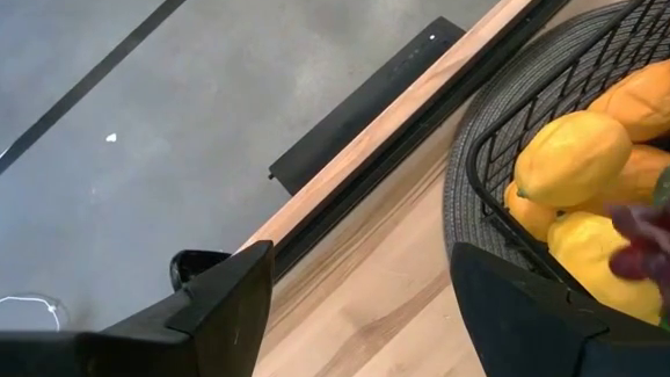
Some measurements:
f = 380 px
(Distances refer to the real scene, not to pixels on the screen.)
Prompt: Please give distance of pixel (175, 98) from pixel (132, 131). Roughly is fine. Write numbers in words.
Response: Twenty-one centimetres.

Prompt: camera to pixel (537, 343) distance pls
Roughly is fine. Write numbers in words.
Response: Seven centimetres.

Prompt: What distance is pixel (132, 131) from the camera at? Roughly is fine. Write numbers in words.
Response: One hundred forty-two centimetres.

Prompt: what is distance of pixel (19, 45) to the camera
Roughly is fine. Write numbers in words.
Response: One hundred sixty-four centimetres.

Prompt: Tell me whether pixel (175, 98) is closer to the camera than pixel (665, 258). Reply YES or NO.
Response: NO.

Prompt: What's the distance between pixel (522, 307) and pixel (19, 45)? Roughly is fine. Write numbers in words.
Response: Two hundred twenty-one centimetres.

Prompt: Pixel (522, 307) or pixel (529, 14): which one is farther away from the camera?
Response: Pixel (529, 14).

